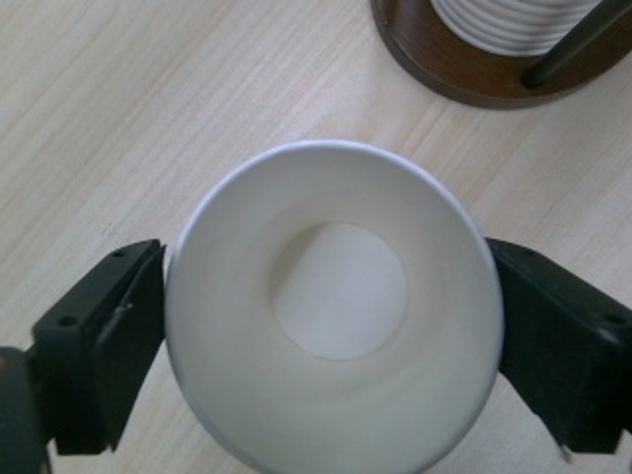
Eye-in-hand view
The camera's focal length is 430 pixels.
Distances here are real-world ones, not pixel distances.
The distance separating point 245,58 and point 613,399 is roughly 16.7 cm.
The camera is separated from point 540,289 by 7.9 cm.
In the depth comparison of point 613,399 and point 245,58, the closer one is point 613,399.
